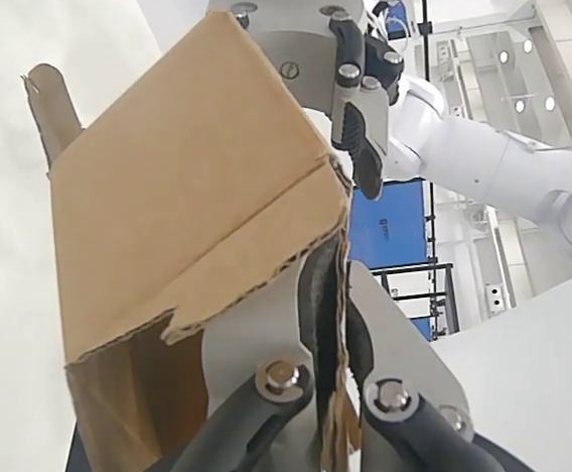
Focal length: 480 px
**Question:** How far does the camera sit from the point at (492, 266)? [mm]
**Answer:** It's 5049 mm away.

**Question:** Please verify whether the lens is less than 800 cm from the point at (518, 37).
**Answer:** Yep.

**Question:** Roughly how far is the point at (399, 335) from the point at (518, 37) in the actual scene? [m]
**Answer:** Approximately 6.941 m.

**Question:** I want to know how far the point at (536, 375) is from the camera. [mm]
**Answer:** 382 mm.

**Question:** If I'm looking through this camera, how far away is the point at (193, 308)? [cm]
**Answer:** Estimated at 10.2 cm.

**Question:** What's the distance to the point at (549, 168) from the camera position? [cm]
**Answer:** Looks like 50.2 cm.

